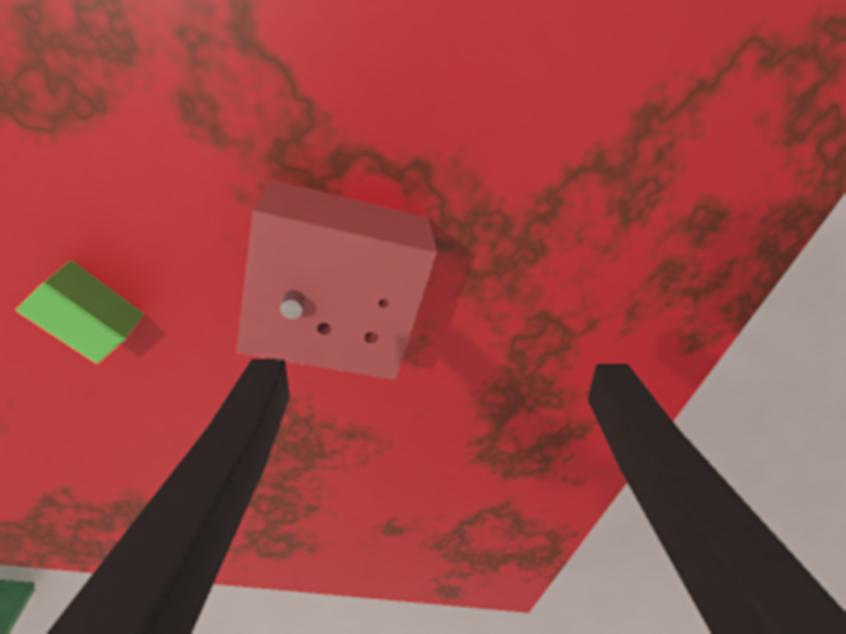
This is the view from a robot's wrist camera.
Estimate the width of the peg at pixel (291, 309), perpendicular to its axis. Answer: 0.3 inches
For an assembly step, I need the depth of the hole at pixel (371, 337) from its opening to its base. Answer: 0.2 inches
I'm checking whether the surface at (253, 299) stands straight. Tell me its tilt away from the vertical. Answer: 90°
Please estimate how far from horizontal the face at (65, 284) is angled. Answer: 89°
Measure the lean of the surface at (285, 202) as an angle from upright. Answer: 0°
